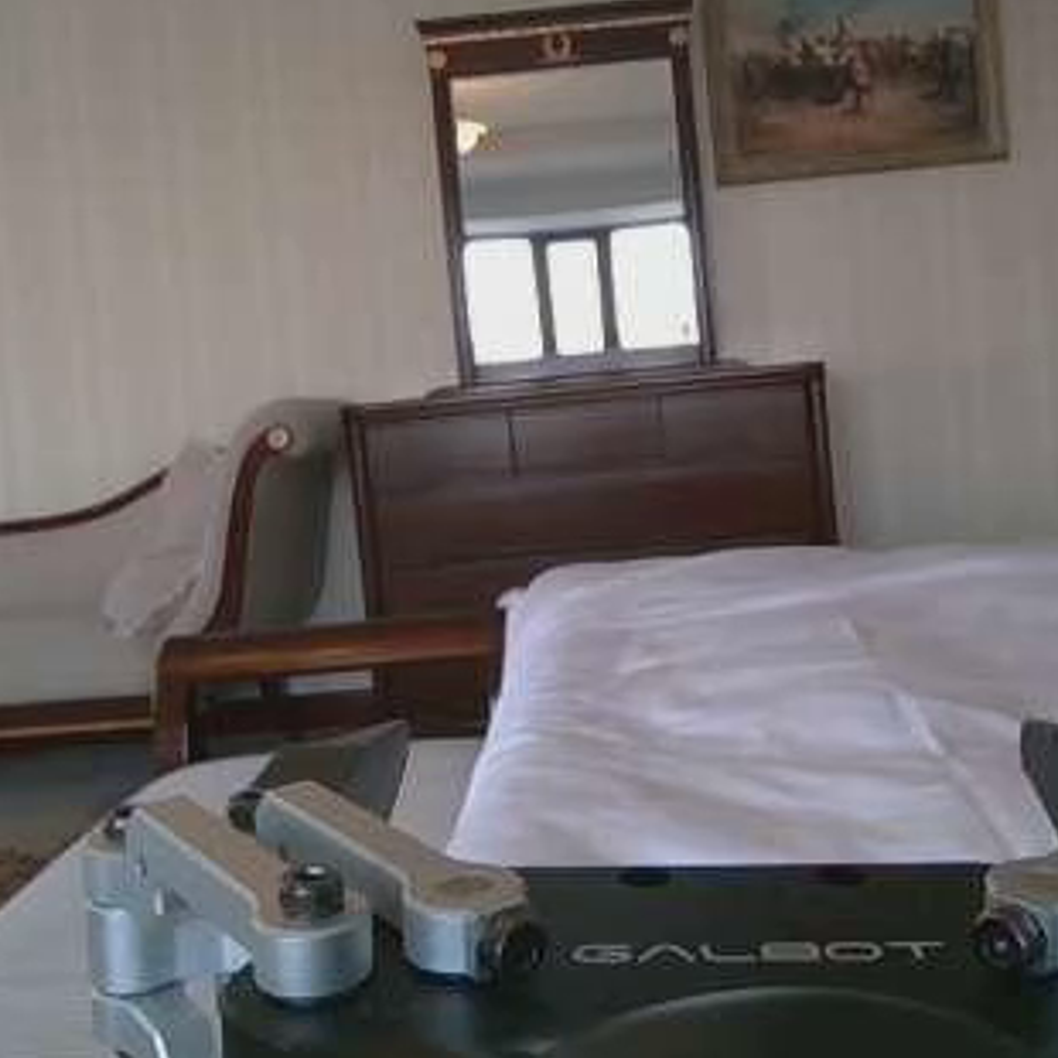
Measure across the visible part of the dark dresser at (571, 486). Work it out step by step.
Actual size ≈ 111.8 cm
Edge pixels: (359, 511), (827, 458)
Size in pixels = √((827 - 359)² + (511 - 458)²) = 471 px
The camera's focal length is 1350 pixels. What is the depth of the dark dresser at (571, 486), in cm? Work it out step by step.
Depth = focal length · actual size / size in pixels = 1350 · 111.8 / 471 = 320.4 cm
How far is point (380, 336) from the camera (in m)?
3.662
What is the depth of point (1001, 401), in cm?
367.5
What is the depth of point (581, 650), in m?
1.292
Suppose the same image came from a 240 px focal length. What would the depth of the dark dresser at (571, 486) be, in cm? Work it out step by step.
Depth = focal length · actual size / size in pixels = 240 · 111.8 / 471 = 57.0 cm
